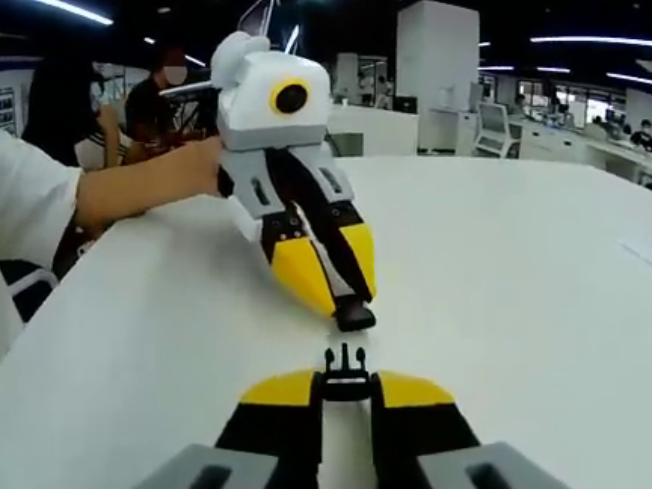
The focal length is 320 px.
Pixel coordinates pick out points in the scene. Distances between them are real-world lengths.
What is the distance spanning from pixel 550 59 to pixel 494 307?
20.881ft

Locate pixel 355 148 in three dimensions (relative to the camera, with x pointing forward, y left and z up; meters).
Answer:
(2.024, -0.190, 0.635)

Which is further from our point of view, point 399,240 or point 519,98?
point 519,98

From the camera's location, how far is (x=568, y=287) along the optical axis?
196 millimetres

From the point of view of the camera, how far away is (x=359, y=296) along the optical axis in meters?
0.189

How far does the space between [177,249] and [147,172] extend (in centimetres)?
11.3

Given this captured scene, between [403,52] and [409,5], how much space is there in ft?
2.950

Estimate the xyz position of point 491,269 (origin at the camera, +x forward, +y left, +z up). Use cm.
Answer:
(22.9, -13.2, -2.1)

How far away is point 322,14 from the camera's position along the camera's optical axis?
4.823m

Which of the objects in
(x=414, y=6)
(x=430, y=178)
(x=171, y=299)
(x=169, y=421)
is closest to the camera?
(x=169, y=421)

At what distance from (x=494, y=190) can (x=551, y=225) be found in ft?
0.444

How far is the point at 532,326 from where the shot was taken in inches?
6.44

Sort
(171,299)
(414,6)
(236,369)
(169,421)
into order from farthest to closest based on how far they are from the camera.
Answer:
(414,6) > (171,299) > (236,369) > (169,421)

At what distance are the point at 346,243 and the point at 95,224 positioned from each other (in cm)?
33.3

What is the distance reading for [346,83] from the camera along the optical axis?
510.3 cm

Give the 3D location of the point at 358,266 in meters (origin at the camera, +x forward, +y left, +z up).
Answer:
(0.193, -0.020, -0.013)

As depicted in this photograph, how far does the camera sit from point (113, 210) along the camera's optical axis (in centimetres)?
32.6

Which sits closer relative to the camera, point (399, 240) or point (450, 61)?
point (399, 240)

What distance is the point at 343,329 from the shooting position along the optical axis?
17.1 cm

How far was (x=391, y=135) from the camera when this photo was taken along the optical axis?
6.484 ft

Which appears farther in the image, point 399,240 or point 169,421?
point 399,240

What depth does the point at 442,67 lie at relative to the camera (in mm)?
4062

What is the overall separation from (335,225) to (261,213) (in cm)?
4.9
